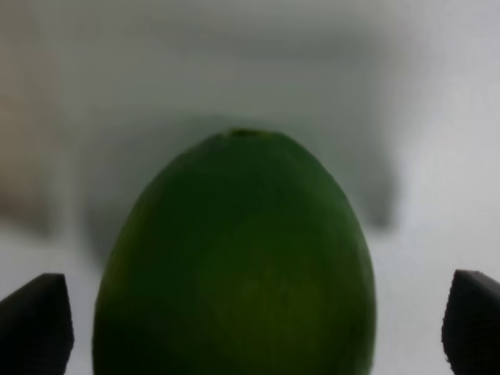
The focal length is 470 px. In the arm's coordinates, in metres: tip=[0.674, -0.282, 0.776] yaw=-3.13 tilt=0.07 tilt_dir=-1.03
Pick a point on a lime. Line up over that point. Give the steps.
Lime: at (234, 266)
Spot straight below the gripper: (261, 306)
Gap right in the picture ≈ -0.006 m
Gap up in the picture ≈ 0.021 m
Picture right, in the arm's axes = (cos(yaw), sin(yaw)) = (cos(-3.13), sin(-3.13)) = (-1.000, -0.012)
Picture up, in the arm's axes = (-sin(yaw), cos(yaw)) = (0.012, -1.000)
Move = gap right × picture right + gap up × picture up = -0.006 × (-1.000, -0.012) + 0.021 × (0.012, -1.000) = (0.006, -0.021) m
Target = tip + move = (0.674, -0.282) + (0.006, -0.021) = (0.680, -0.303) m
Distance to move = √(0.006² + (-0.021)²) = 0.022 m
Lined up to begin with (within 0.02 m)? 0.022 ≥ 0.02, so no
